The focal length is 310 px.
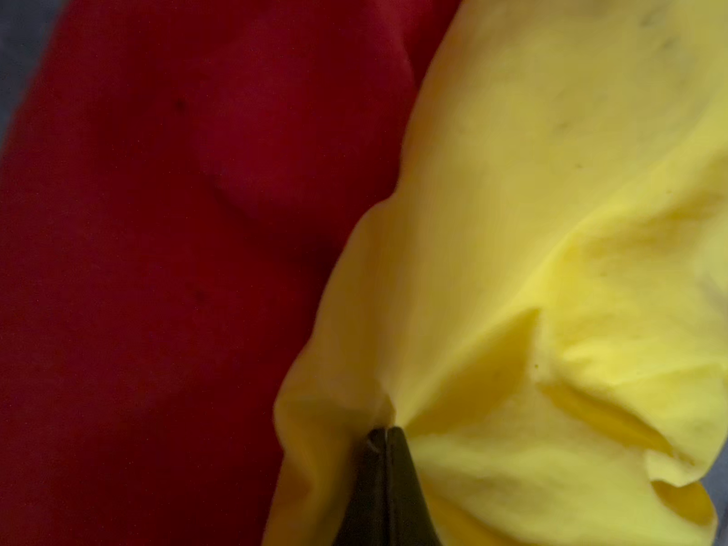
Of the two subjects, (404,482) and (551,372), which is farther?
(551,372)

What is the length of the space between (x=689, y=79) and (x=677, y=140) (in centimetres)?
1.4

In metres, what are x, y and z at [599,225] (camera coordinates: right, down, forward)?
(0.070, -0.013, 0.086)

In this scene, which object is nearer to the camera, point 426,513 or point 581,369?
point 426,513

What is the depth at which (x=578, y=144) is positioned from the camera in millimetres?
74

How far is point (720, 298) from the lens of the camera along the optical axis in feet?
0.322

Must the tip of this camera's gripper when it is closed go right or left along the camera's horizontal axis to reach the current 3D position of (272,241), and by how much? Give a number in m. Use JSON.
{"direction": "left", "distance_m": 0.030}

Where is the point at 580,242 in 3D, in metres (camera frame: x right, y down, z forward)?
(0.065, -0.009, 0.088)

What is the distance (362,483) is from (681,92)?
12.7cm

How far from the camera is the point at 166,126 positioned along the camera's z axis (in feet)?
0.229

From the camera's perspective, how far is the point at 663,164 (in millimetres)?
83

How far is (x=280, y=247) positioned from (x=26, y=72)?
0.231 ft

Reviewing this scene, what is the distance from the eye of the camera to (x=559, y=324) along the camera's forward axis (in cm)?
9.4

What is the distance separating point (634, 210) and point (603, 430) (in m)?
0.070

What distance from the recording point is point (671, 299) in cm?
9.3

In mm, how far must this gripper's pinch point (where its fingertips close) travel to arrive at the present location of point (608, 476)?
79

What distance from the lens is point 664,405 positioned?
0.105 meters

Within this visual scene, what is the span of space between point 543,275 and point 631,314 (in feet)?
0.122

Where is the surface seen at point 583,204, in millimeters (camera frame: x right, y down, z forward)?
(59, -17, 79)

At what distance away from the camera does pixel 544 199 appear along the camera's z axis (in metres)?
0.076

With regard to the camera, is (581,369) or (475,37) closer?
(475,37)

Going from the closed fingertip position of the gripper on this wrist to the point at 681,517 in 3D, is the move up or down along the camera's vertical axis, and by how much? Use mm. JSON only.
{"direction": "down", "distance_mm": 37}

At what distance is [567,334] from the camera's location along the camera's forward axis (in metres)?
0.095

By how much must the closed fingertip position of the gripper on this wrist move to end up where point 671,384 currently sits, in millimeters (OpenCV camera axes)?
(106, -13, 9)

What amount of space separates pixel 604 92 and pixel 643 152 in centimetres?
2.1
